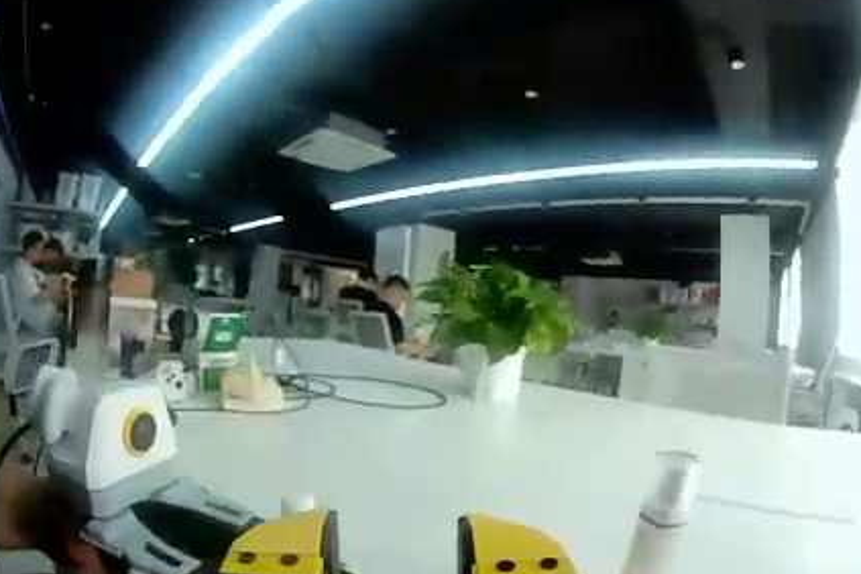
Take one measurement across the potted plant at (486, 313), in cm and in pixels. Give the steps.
True size ≈ 25.3 cm
Opposite edges: (443, 273), (526, 350)
Size in the image = √((526 - 443)² + (350 - 273)²) = 113 px
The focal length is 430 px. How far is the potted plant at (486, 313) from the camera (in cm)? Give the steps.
Distance = focal length · true size / size in the image = 430 · 25.3 / 113 = 96.3 cm
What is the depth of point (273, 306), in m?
5.464
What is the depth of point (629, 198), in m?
4.310
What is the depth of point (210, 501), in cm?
21.7
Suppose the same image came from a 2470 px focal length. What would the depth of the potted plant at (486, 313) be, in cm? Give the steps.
Distance = focal length · true size / size in the image = 2470 · 25.3 / 113 = 553.0 cm
